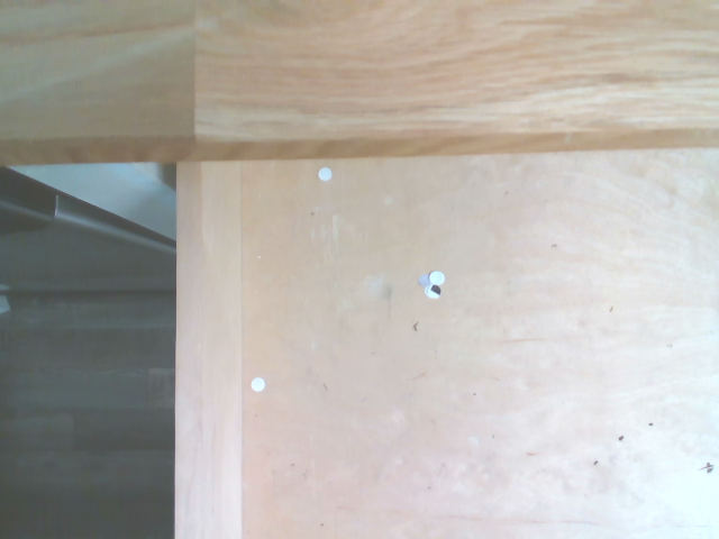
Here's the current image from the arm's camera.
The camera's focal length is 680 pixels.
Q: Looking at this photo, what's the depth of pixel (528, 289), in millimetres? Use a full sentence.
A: The camera is separated from pixel (528, 289) by 393 mm.
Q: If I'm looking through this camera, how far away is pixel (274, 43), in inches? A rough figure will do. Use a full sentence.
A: Pixel (274, 43) appears at a camera distance of 8 in.
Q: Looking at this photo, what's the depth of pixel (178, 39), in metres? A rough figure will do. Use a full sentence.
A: The camera is separated from pixel (178, 39) by 0.21 m.
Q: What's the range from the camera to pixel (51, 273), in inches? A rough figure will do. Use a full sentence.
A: Pixel (51, 273) sits 44 in from the camera.
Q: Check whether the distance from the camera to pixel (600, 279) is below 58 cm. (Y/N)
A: Y
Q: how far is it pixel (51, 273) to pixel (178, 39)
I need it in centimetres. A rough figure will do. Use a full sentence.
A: From pixel (51, 273) to pixel (178, 39) it is 102 cm.
